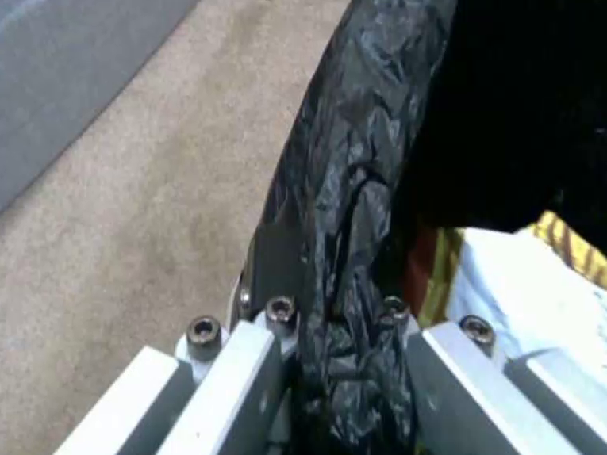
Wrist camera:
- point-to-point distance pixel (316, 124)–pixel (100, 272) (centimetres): 44.0
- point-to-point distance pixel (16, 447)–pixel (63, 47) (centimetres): 35.1
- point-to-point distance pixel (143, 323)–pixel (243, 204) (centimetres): 17.5
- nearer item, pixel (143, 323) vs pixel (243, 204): pixel (143, 323)
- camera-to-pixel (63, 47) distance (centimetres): 46.1
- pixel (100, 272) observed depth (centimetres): 46.8
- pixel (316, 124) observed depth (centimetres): 11.8
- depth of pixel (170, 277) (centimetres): 47.7
